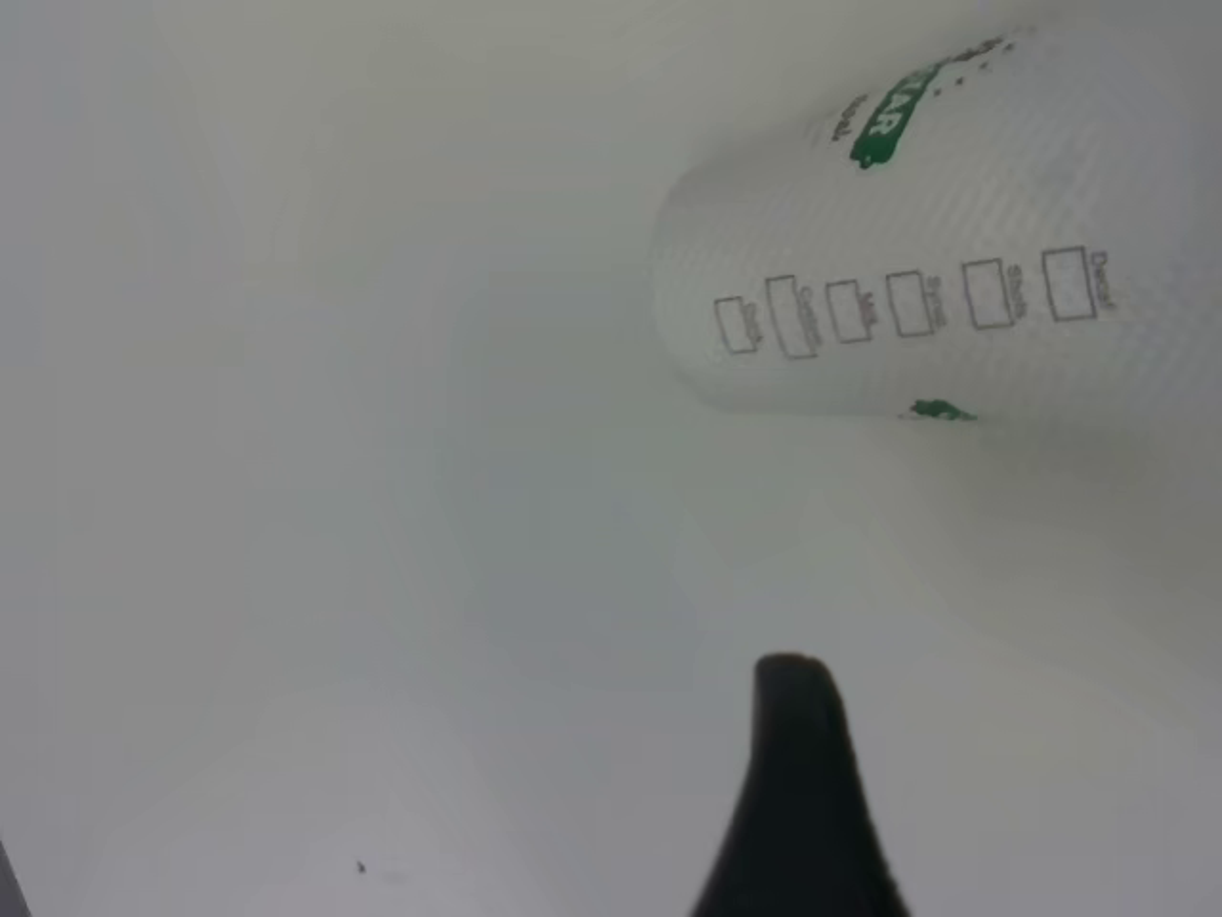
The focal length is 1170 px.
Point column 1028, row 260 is 0.089 m above the tabletop.
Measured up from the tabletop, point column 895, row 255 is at 0.084 m.
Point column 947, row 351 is 0.082 m above the tabletop.
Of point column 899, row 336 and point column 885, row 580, point column 899, row 336 is higher.
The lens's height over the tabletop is 0.287 m.
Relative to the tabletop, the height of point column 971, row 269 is 0.087 m.
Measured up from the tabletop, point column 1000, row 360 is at 0.083 m.
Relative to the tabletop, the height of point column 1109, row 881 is 0.000 m.
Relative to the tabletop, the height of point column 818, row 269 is 0.080 m.
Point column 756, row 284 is 0.077 m above the tabletop.
